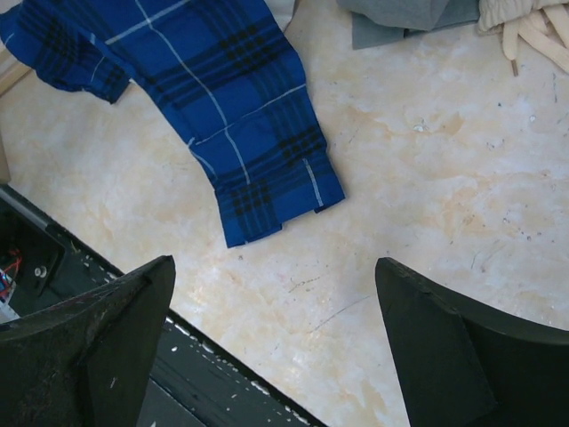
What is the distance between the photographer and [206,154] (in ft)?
1.15

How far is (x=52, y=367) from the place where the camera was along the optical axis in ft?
0.22

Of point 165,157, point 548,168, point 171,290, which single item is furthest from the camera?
point 165,157

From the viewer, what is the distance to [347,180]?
0.32m

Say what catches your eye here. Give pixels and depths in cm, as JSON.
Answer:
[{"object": "marbled beige table", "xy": [427, 178], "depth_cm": 29.4}]

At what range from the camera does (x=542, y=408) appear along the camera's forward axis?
0.204 ft

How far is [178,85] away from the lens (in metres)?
0.32

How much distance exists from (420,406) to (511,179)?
234 millimetres

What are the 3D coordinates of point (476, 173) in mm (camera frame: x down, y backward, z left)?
(-35, -281, -157)

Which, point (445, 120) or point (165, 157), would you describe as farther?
point (165, 157)

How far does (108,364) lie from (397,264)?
100 mm

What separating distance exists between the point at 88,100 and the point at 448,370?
49.4 centimetres

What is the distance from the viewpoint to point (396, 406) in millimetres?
281

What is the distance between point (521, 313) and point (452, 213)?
0.295ft

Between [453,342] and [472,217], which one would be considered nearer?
[453,342]

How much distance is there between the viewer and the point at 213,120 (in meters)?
0.34

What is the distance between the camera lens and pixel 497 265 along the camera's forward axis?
26.9 centimetres

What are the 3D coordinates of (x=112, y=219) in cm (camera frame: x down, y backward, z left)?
(0.3, -40.4, 20.1)
